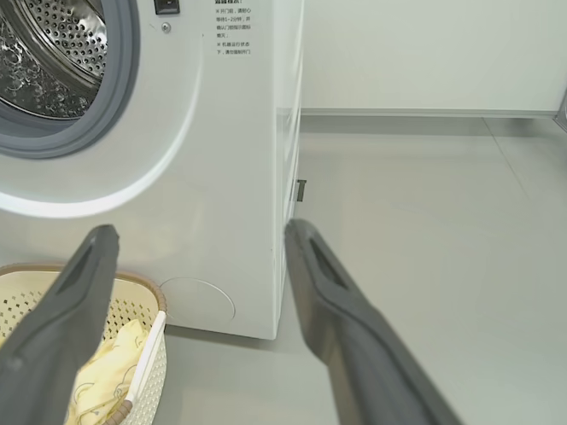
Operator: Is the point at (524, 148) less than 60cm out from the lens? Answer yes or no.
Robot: no
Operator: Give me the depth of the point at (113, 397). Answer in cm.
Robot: 46.4cm
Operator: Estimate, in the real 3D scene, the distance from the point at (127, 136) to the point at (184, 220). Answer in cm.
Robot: 11.2cm
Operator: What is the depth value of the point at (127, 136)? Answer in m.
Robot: 0.426m
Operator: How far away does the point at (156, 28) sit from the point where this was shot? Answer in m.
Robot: 0.349m
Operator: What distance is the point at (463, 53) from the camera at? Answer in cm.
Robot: 96.5cm
